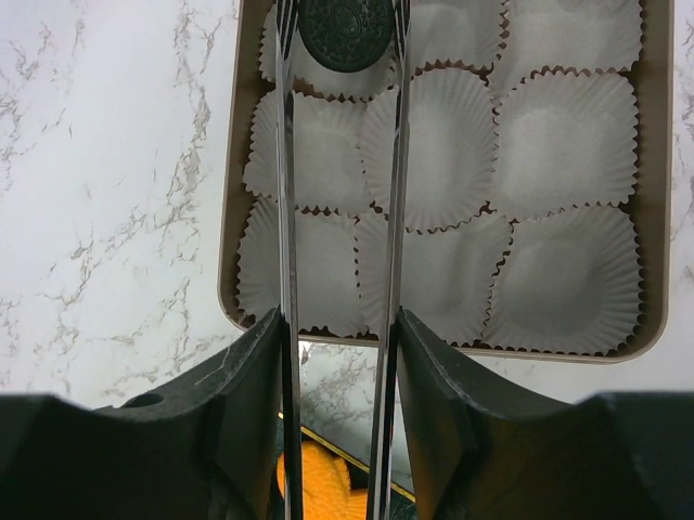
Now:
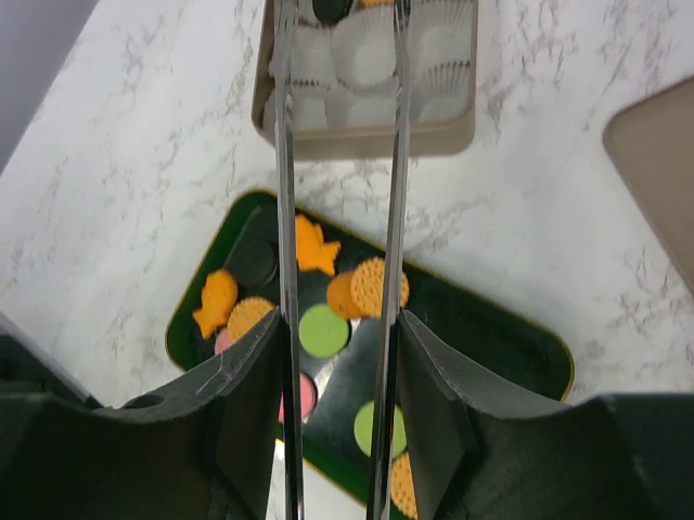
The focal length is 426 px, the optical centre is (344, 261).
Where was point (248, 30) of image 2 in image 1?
[199, 75]
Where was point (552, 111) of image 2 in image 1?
out of view
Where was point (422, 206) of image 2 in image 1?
hidden
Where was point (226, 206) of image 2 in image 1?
hidden
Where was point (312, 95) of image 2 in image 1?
[325, 227]
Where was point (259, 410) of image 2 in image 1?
on the gripper
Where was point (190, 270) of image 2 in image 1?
hidden
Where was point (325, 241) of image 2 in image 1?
[353, 483]
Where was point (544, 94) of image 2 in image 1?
out of view
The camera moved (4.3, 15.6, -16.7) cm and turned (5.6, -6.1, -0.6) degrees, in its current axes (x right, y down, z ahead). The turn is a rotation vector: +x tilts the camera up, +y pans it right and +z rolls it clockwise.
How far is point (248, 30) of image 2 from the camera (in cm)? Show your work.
In image 1: (199, 75)
Lens distortion: small
Corrected for the turn = (199, 75) rotated by (-5.6, 6.1, 0.6) degrees = (254, 126)
Shift in y = 126 − 30 = 96 px
Pixels from centre = 126 − 261 = -135 px
Depth = (focal length × move down − pixels from centre × move ahead) / shift = (426 × 15.6 − (-135) × (-16.7)) / 96 = (6645.6 − 2254.5) / 96 = 4391.1 / 96 = 45.7 cm
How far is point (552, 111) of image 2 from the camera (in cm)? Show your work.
In image 1: out of view, so can't triangulate
Depth by eye ≈ 34.5 cm
